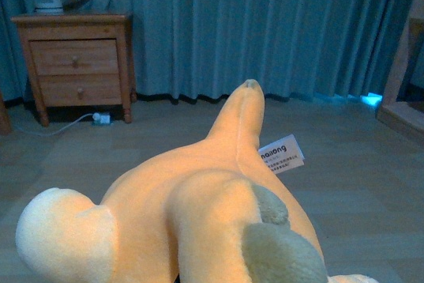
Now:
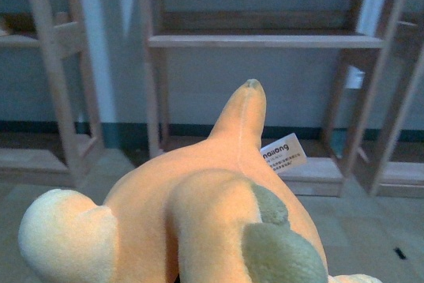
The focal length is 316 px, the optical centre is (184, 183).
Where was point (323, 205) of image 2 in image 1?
[322, 205]
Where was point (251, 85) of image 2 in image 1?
[250, 86]
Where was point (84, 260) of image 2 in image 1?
[85, 263]
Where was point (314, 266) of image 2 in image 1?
on the gripper
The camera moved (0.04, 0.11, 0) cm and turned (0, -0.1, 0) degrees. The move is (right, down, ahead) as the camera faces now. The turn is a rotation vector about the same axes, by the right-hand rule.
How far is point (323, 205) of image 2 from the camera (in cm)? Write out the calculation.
Match in image 1: (322, 205)
Lens distortion: small
Corrected for the turn = (322, 205) rotated by (0, 0.1, 0) degrees = (323, 205)
Shift in x = 323 - 323 = 0 px, too small to triangulate
Depth: about 102.4 cm
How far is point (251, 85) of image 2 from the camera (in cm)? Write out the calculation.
Match in image 1: (250, 86)
Lens distortion: small
Corrected for the turn = (250, 86) rotated by (0, 0.1, 0) degrees = (251, 86)
Shift in y = 86 - 85 = 1 px, too small to triangulate
Depth: about 22.5 cm
